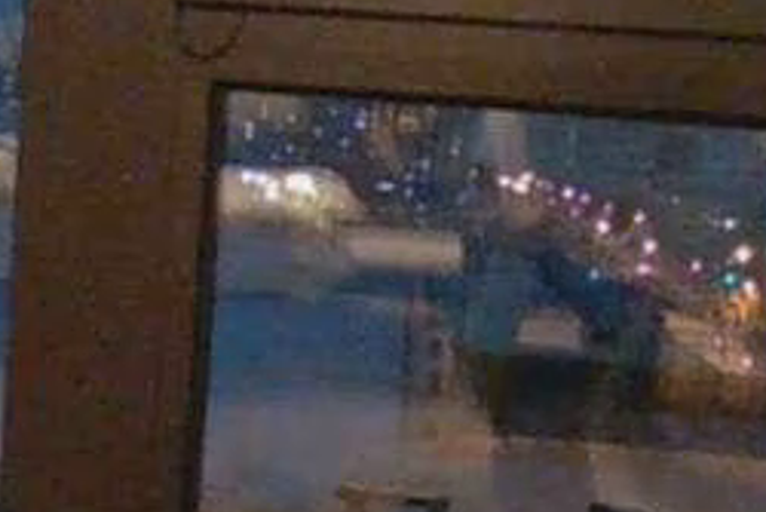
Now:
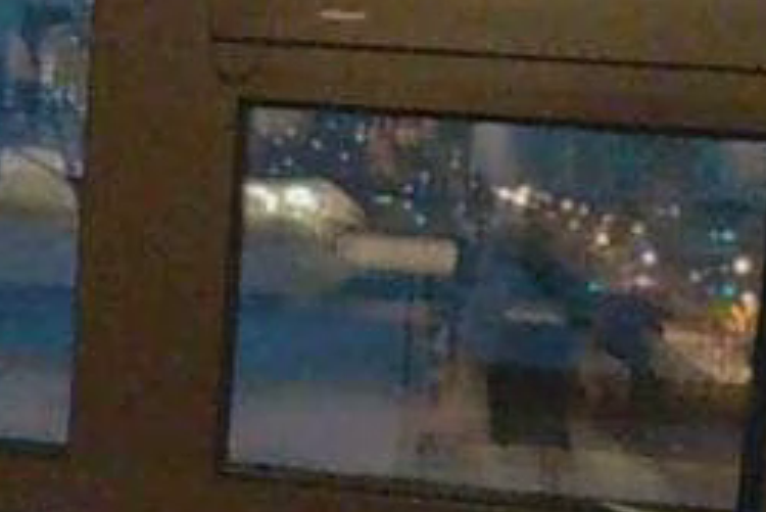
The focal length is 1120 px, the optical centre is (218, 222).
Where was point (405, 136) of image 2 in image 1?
[408, 124]
